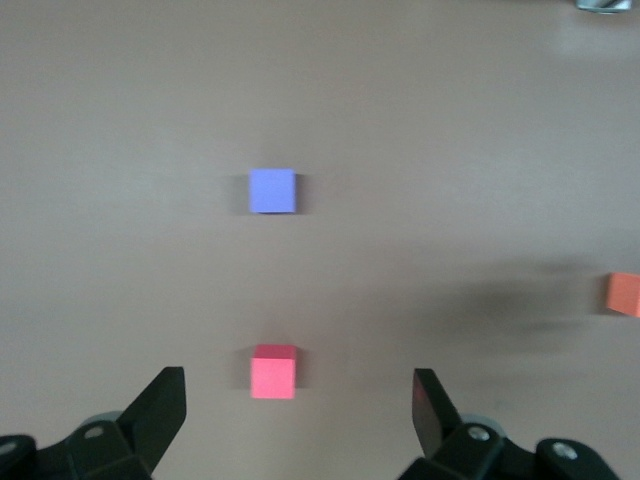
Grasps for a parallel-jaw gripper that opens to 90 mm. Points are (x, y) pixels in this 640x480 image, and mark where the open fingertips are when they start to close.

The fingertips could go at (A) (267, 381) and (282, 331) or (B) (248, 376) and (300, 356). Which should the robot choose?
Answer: B

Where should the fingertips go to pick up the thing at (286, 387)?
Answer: [[249, 369], [300, 370]]

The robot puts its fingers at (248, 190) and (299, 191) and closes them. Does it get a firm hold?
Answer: Yes

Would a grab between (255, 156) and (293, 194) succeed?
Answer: No

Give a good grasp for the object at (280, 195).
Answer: [[247, 192], [300, 192]]

